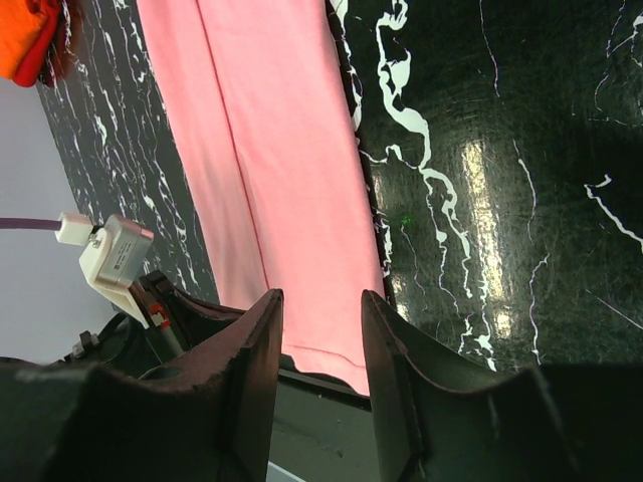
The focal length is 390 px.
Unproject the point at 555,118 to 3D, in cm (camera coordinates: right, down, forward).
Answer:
(10.6, -5.8, 18.0)

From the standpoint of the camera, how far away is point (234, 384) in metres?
0.073

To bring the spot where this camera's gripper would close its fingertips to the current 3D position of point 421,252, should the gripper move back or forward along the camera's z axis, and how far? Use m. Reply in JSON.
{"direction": "forward", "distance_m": 0.101}

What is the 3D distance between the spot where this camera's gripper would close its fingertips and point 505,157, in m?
0.124

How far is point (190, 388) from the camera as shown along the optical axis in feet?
0.175

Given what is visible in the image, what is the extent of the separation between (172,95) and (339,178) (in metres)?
0.217

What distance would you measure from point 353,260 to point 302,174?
0.244 ft

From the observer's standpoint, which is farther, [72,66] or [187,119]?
[72,66]

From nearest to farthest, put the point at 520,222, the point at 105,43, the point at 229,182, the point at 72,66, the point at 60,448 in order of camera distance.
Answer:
1. the point at 60,448
2. the point at 520,222
3. the point at 229,182
4. the point at 105,43
5. the point at 72,66

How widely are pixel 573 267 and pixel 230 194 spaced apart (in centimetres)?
27.8

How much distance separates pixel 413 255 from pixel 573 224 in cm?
9.3

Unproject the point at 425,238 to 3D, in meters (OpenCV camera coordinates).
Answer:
(0.062, -0.004, 0.245)

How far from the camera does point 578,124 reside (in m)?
0.174

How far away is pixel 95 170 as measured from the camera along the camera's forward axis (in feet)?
1.980

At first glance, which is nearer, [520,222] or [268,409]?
[268,409]

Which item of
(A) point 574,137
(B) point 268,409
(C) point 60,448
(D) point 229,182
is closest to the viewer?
(C) point 60,448

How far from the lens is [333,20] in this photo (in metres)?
0.244

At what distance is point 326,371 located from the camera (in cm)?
33.6

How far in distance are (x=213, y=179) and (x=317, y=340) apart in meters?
0.182

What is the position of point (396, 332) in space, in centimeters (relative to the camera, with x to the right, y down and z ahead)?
(1.8, 2.2, 9.8)

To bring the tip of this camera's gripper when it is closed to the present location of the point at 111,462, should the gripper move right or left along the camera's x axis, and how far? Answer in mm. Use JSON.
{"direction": "left", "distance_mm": 19}

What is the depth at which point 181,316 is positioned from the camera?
0.958 ft

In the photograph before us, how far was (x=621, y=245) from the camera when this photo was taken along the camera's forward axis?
17.6 centimetres

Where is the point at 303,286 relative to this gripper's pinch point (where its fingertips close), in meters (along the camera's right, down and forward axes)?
(-0.017, 0.015, 0.183)

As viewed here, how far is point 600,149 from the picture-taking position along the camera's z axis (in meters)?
0.171

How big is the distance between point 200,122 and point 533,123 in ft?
0.938
